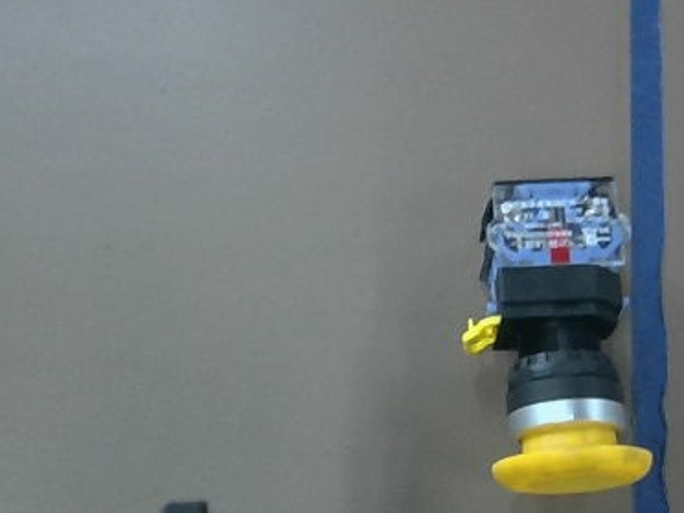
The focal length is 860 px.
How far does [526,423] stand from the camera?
207 mm

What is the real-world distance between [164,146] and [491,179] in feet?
0.329

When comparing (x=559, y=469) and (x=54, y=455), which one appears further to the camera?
(x=54, y=455)

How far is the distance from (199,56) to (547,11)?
112mm

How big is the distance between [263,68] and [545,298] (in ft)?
0.396

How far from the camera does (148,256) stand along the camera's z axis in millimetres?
258

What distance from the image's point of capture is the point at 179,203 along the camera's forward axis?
0.864ft

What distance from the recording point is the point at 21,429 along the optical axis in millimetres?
242

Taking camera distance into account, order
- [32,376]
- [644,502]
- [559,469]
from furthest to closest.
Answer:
[32,376] → [644,502] → [559,469]

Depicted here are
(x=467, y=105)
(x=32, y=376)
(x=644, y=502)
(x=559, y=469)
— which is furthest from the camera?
(x=467, y=105)

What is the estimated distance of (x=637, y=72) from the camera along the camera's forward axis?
0.268 meters

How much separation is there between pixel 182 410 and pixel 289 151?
3.32 inches

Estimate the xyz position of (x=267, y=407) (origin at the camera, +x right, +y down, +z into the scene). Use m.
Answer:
(-0.021, 0.042, 0.239)

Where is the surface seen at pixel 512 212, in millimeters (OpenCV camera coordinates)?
(45, -12, 224)

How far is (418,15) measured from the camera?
0.281 meters

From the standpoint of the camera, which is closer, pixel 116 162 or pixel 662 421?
pixel 662 421

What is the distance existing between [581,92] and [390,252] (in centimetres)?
7.9

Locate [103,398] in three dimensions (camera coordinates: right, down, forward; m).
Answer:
(-0.067, 0.040, 0.244)

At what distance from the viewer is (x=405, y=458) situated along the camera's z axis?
0.232 metres

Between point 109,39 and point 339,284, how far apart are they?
0.366 feet

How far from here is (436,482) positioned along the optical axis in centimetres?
22.9

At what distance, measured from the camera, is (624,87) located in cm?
26.7
